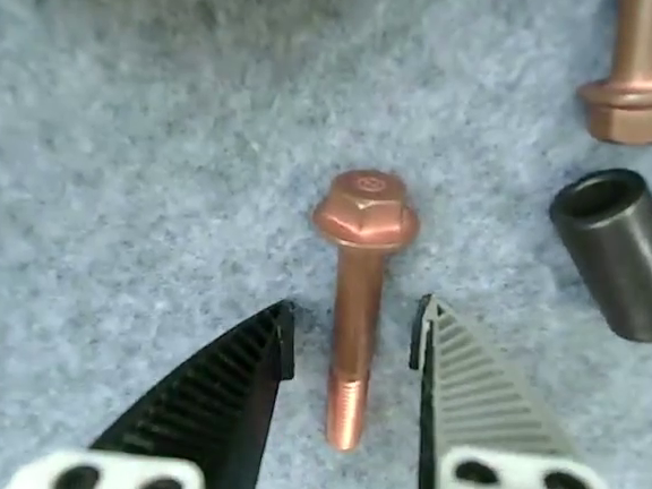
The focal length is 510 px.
The camera is separated from the bolt located at x=361, y=259 by 0.106 m.
The camera is separated from pixel x=496, y=339 by 0.125 m.
The camera is separated from pixel x=386, y=200 by 0.096 m.
The camera is separated from the sleeve located at x=619, y=252 by 0.097 m.
The camera is separated from pixel x=461, y=273 by 0.116 m.
The camera is separated from pixel x=451, y=266 by 0.115 m.
Weighing pixel x=75, y=479 against pixel x=572, y=37 for camera distance, the nearer is pixel x=75, y=479.
